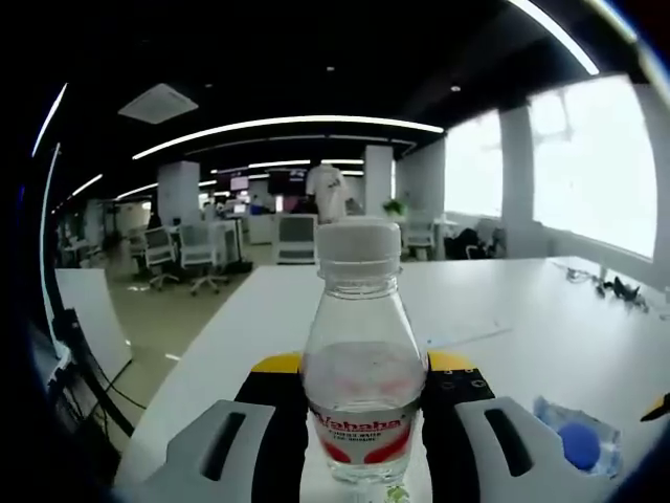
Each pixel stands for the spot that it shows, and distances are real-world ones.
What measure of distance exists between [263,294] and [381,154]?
549.1 centimetres

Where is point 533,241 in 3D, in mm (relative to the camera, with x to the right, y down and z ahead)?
(1259, -120, 1220)

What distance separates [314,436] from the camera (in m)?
0.212

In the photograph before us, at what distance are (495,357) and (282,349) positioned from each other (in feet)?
1.384

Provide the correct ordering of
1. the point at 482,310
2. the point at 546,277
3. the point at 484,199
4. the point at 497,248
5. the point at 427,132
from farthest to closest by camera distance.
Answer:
the point at 427,132 → the point at 484,199 → the point at 497,248 → the point at 546,277 → the point at 482,310

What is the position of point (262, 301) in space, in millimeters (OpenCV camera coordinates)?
(-273, 123, 589)

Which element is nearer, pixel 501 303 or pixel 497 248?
pixel 501 303

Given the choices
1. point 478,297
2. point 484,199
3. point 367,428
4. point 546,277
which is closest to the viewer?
point 367,428

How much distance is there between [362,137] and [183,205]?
4.498m

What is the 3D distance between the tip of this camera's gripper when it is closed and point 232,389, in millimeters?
291

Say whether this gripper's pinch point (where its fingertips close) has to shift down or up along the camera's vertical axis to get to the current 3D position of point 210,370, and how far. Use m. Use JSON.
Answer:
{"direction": "down", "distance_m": 0.150}

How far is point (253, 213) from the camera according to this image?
4.595m

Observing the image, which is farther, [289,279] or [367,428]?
[289,279]

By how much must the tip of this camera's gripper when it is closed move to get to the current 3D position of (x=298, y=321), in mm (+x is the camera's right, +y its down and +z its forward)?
(-137, 99, 378)

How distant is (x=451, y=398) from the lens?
6.2cm

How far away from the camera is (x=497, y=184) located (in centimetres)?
269.6

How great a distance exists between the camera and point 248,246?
4616 millimetres

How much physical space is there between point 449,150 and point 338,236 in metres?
4.665

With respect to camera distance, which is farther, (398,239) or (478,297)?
(478,297)

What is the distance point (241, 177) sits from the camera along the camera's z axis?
2790 millimetres

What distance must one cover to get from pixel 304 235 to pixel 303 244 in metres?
0.099

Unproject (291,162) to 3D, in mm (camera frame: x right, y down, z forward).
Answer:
(-1679, -2428, 5115)

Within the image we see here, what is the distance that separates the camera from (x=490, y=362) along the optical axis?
0.333m

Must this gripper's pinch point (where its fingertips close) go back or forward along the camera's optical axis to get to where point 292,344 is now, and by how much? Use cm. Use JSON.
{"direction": "forward", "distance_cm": 28.7}

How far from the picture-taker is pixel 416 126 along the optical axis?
11.484 ft

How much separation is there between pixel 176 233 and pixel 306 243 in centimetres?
208.5

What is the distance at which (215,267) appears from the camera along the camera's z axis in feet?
8.477
